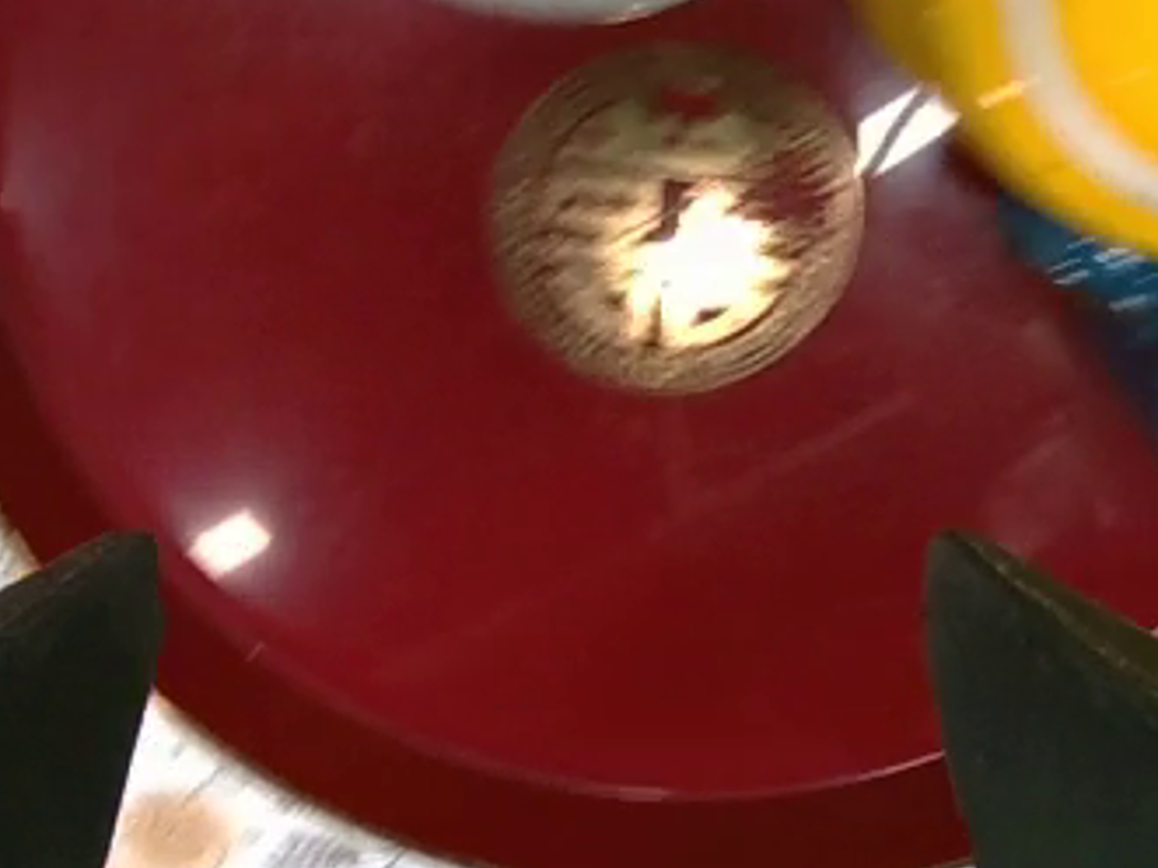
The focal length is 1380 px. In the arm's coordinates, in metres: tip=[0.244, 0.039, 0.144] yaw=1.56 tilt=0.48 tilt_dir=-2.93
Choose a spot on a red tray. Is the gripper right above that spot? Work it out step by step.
Red tray: at (554, 621)
Where the gripper would land: (622, 224)
Gap right in the picture ≈ -0.013 m
Gap up in the picture ≈ -0.093 m
Picture right, in the arm's axes = (cos(yaw), sin(yaw)) = (cos(1.56), sin(1.56)) = (0.011, 1.000)
Picture up, in the arm's axes = (-sin(yaw), cos(yaw)) = (-1.000, 0.011)
Move = gap right × picture right + gap up × picture up = -0.013 × (0.011, 1.000) + (-0.093) × (-1.000, 0.011) = (0.093, -0.014) m
Goal = tip + move = (0.244, 0.039) + (0.093, -0.014) = (0.337, 0.025) m
Length of the move = √(0.093² + (-0.014)²) = 0.094 m
Lined up (within 0.02 m)? 0.094 ≥ 0.02, so no
